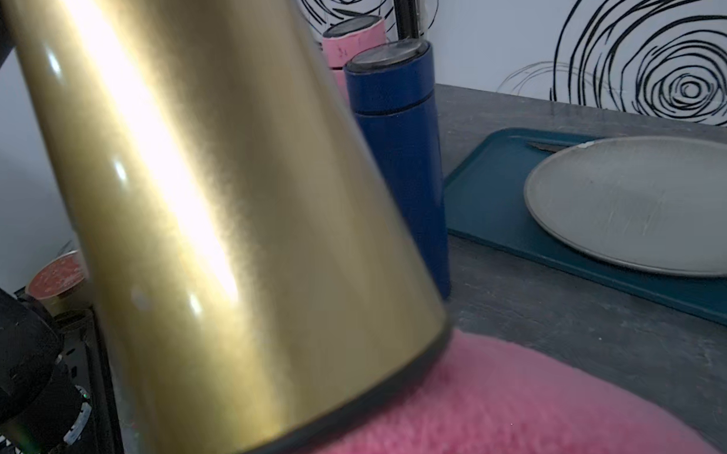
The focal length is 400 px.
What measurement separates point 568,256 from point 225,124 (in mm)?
408

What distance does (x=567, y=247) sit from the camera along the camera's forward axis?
1.392 ft

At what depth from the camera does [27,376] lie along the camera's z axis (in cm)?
27.3

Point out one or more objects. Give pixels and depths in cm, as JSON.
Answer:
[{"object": "blue thermos", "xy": [397, 128], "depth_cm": 29.8}, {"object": "gold thermos", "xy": [190, 152], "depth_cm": 6.2}]

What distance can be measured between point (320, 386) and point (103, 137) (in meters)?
0.054

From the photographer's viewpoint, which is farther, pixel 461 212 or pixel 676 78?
pixel 676 78

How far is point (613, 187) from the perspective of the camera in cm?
47.1

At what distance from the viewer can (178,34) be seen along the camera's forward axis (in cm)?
6.3

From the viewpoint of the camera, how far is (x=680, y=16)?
561 mm

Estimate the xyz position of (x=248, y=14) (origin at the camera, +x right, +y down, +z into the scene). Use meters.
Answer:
(-0.022, -0.037, 0.069)

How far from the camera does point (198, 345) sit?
61 millimetres

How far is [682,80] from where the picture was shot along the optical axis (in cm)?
58.8

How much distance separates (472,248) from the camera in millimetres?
454

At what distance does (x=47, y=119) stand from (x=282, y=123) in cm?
4.7

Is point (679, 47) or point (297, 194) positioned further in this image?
point (679, 47)

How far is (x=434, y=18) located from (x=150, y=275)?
33.95 inches

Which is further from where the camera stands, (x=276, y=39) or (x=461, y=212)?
(x=461, y=212)

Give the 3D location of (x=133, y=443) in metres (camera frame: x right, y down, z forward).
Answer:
(-0.210, 0.185, 0.329)
